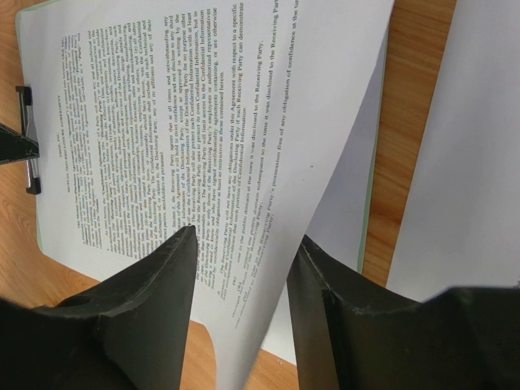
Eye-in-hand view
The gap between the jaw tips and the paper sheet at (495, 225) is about 10.7 cm.
